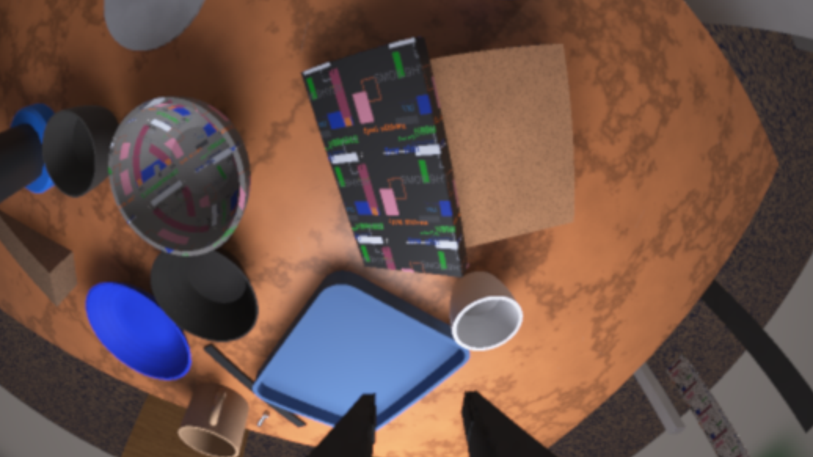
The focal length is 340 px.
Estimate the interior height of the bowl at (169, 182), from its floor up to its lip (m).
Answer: 0.047 meters.
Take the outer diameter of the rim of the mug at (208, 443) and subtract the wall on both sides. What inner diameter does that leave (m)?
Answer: 0.074 meters.
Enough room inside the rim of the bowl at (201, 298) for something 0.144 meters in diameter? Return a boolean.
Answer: False
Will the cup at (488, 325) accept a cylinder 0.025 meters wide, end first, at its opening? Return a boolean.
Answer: True
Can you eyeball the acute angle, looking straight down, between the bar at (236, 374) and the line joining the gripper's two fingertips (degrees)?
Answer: 63 degrees.
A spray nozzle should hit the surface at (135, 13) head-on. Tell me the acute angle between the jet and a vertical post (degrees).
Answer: 0 degrees.
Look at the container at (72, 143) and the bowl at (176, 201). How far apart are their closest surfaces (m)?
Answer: 0.024 meters.
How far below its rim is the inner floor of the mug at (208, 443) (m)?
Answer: 0.067 meters.
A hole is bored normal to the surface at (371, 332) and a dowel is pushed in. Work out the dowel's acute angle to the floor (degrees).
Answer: 90 degrees.
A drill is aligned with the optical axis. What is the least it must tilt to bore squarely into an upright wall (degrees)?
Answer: 63 degrees.
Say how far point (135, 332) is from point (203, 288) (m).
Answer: 0.140 meters.
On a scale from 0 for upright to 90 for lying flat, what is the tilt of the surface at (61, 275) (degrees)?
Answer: 0 degrees.
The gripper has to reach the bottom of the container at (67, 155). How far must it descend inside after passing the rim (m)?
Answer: 0.037 meters.
